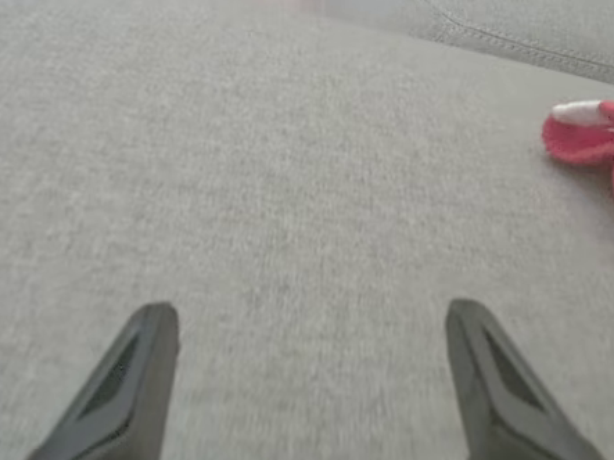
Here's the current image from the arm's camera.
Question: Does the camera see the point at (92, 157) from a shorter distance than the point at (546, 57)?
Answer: yes

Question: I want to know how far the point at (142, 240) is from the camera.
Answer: roughly 173 mm

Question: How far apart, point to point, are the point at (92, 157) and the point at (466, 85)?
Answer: roughly 176 mm

